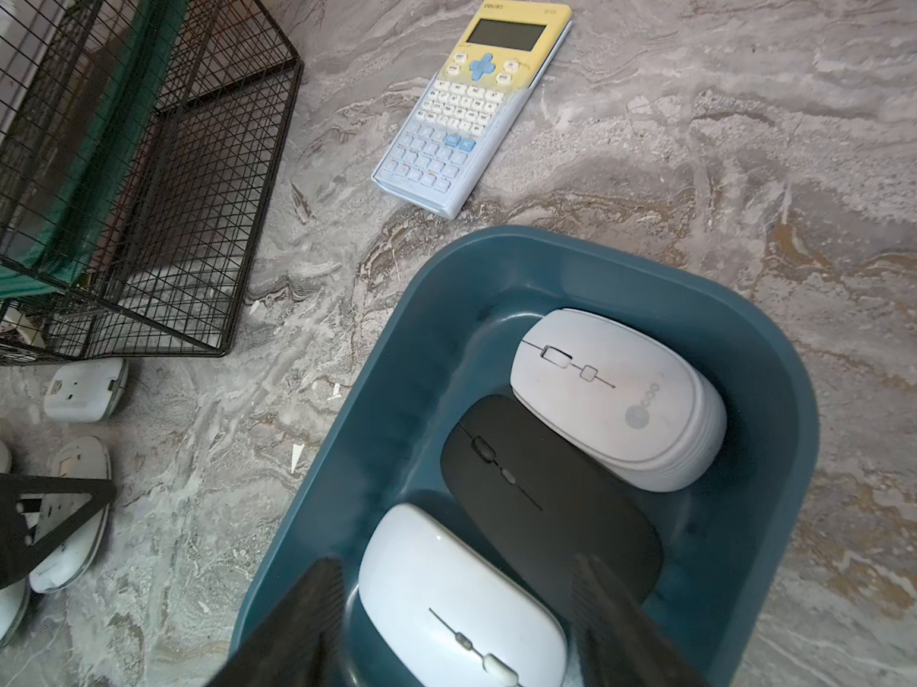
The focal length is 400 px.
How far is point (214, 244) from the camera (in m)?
0.377
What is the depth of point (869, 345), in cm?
17.6
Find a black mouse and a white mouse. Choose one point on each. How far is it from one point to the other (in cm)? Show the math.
Black mouse: pixel (543, 500), depth ≈ 18.5 cm
White mouse: pixel (472, 634), depth ≈ 17.6 cm
Offset in the image plane ≈ 6.2 cm
Depth offset = 18.5 − 17.6 = 0.9 cm
Straight-line distance = √(offset in the image plane² + depth offset²) = √(6.2² + 0.9²) = 6.3 cm
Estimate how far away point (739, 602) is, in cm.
11.7
